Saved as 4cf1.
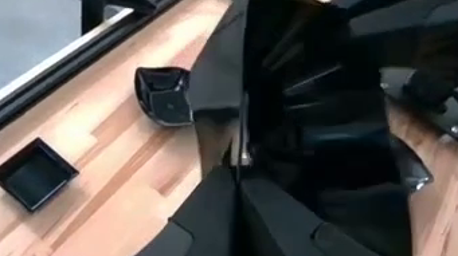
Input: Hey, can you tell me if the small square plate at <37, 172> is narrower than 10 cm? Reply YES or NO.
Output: YES
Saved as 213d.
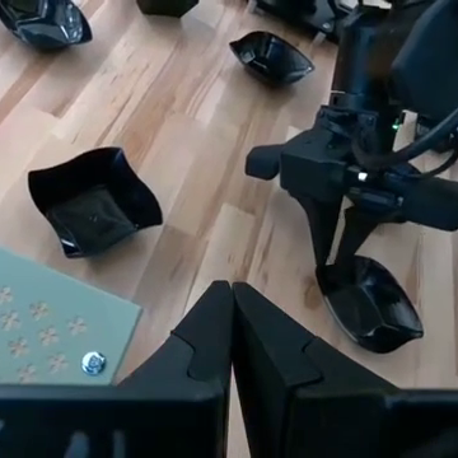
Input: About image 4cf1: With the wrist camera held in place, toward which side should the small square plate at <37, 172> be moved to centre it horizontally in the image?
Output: right
